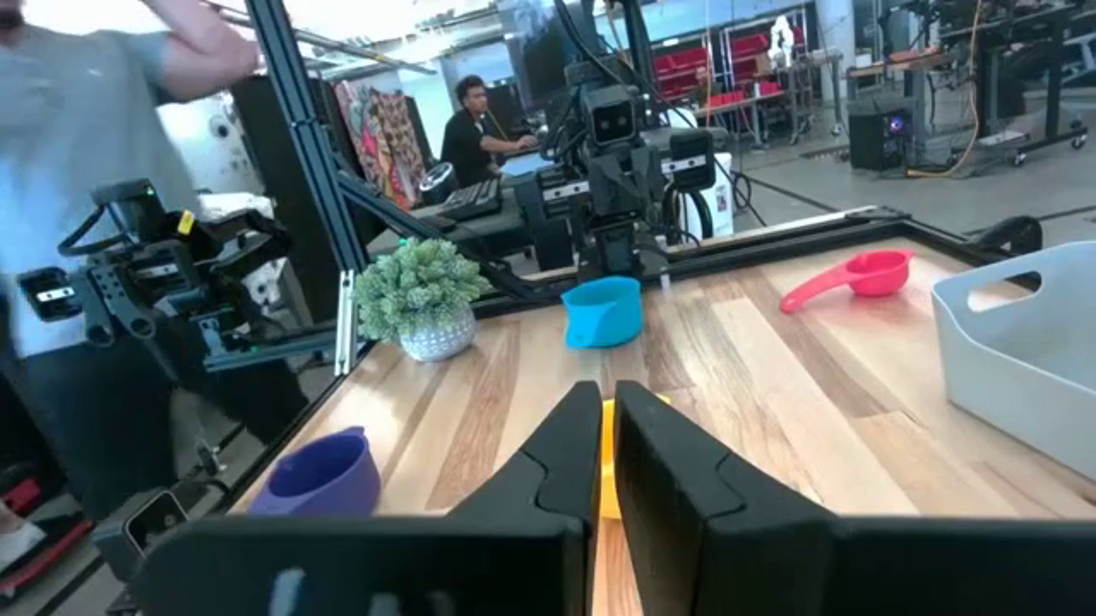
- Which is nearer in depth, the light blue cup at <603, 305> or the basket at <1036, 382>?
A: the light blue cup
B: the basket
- B
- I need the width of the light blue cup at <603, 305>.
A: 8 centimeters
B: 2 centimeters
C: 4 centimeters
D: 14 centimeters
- A
